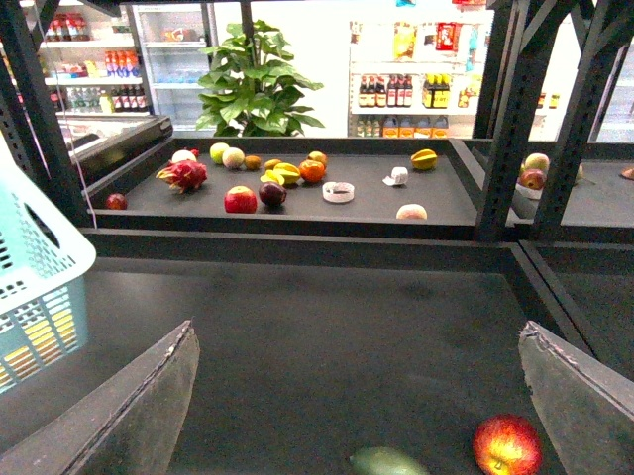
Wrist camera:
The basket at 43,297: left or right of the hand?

Left

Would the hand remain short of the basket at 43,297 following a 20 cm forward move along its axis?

Yes

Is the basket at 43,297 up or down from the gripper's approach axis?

Down

